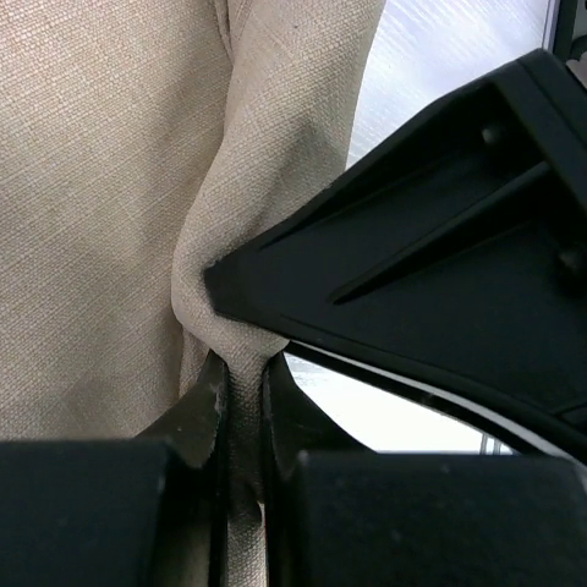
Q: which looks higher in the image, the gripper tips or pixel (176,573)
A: the gripper tips
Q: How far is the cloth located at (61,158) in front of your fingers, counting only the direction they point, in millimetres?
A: approx. 24 millimetres
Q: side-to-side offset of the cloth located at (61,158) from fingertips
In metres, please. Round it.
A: left 0.05 metres
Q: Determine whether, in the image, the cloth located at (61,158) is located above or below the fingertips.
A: above
